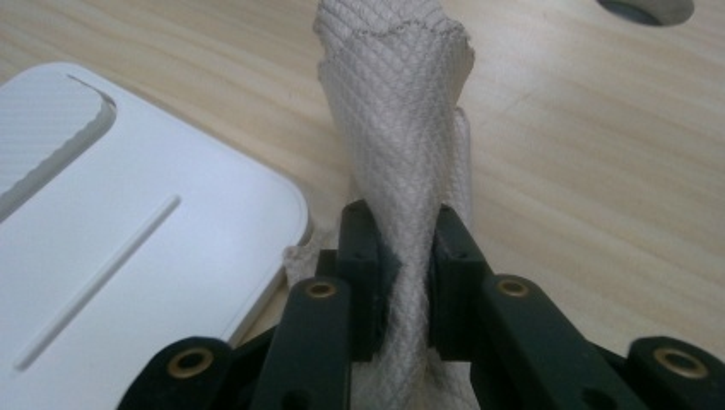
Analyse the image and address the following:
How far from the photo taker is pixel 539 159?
141 millimetres

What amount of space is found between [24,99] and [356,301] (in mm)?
142

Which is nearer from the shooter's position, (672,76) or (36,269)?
(36,269)

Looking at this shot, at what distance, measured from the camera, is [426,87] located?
8.1 centimetres

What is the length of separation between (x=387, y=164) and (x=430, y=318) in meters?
0.035

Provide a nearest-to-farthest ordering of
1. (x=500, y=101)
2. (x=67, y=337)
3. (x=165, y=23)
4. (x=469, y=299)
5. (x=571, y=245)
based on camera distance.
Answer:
(x=469, y=299)
(x=67, y=337)
(x=571, y=245)
(x=500, y=101)
(x=165, y=23)

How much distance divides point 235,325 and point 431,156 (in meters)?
0.072

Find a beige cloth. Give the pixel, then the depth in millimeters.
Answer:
[402, 128], 81 millimeters

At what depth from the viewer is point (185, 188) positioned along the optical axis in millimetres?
118

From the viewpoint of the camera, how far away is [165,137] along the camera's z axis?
0.416 feet

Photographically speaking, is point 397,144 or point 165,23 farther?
point 165,23

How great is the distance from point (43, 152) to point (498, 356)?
0.147 m

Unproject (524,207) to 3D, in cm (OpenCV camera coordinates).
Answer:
(5.7, 0.1, 13.2)

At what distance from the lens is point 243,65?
16.5 centimetres

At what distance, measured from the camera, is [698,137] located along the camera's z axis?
0.147 meters

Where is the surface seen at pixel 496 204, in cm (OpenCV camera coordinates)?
(4.8, 0.0, 13.2)

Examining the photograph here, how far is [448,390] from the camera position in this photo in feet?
0.280

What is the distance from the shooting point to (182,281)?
10.6 cm
